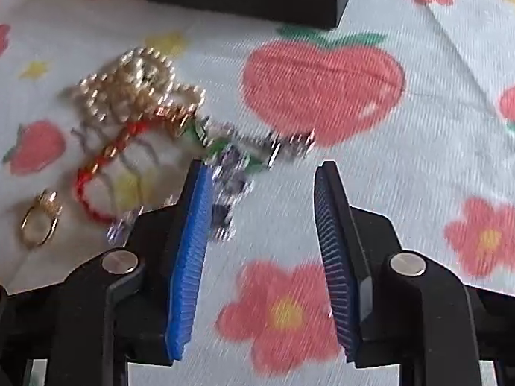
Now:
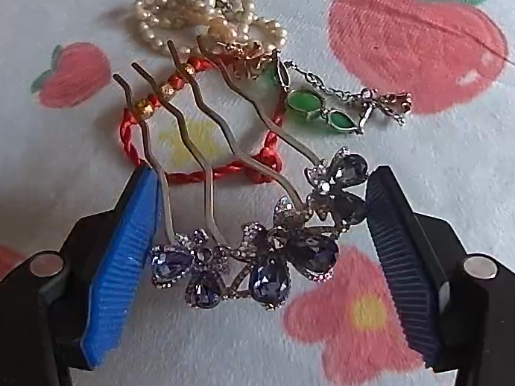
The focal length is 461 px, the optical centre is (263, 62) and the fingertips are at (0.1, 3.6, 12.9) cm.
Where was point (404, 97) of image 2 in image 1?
[307, 135]
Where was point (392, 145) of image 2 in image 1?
[297, 177]
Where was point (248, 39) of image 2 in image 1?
[172, 103]
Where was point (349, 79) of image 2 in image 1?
[259, 126]
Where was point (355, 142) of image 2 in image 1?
[265, 177]
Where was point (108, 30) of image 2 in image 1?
[61, 108]
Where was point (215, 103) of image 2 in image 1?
[148, 159]
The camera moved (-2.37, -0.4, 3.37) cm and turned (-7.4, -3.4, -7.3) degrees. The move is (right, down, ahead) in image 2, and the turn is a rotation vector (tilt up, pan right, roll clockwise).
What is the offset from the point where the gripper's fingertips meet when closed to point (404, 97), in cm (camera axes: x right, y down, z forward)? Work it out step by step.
In image 1: (307, 135)
Lens distortion: small
Corrected for the turn = (307, 135) rotated by (7.4, 3.4, 7.3) degrees = (328, 82)
Disparity in x = 328 − 404 = -76 px
Pixels from centre = 328 − 263 = 65 px
Depth = (focal length × move right − pixels from centre × move ahead) ÷ disparity = (461 × (-2.37) − 65 × 3.37) ÷ (-76) = (-1092.57 − 219.05) ÷ (-76) = -1311.62 ÷ (-76) = 17.3 cm
Right of the camera ≈ 5.4 cm
Down from the camera ≈ 1.4 cm
From the fingertips = (right, down, depth) − fingertips = (5.4, 1.4, 17.3) − (0.1, 3.6, 12.9) = (5.3, -2.2, 4.4) cm
Between the fingers? no
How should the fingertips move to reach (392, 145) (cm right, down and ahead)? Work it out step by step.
In image 1: (297, 177)
Lens distortion: small
Corrected for the turn = (297, 177) rotated by (7.4, 3.4, 7.3) degrees = (313, 121)
Disparity in x = 313 − 392 = -79 px
Pixels from centre = 313 − 263 = 50 px
Depth = (focal length × move right − pixels from centre × move ahead) ÷ disparity = (461 × (-2.37) − 50 × 3.37) ÷ (-79) = (-1092.57 − 168.5) ÷ (-79) = -1261.07 ÷ (-79) = 16.0 cm
Right of the camera ≈ 4.6 cm
Down from the camera ≈ 3.0 cm
From the fingertips = (right, down, depth) − fingertips = (4.6, 3.0, 16.0) − (0.1, 3.6, 12.9) = (4.5, -0.6, 3.1) cm
Between the fingers? no
